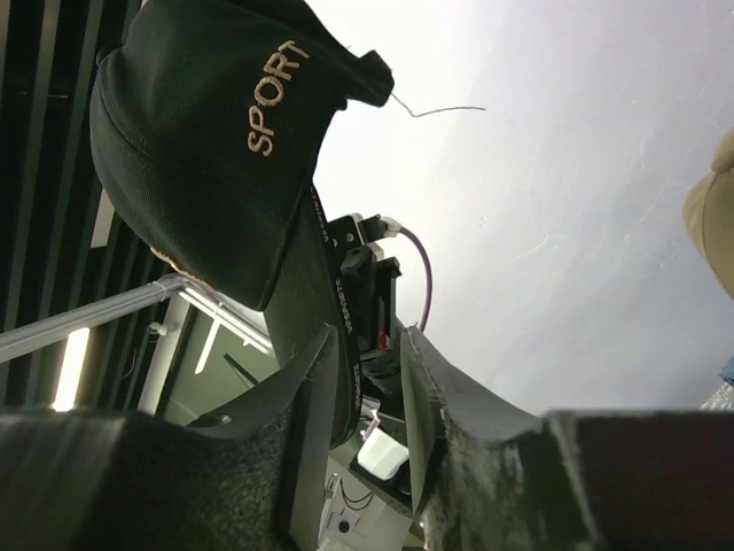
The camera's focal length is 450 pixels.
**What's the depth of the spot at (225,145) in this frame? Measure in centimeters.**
That's 17.6 centimetres.

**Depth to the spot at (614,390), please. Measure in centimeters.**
The spot at (614,390) sits about 73.6 centimetres away.

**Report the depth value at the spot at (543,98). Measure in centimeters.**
The spot at (543,98) sits about 65.5 centimetres away.

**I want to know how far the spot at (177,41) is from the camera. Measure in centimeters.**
Close to 17.6 centimetres.

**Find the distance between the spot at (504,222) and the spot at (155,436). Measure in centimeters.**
Roughly 73.8 centimetres.

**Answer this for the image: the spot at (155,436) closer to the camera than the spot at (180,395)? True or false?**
True.

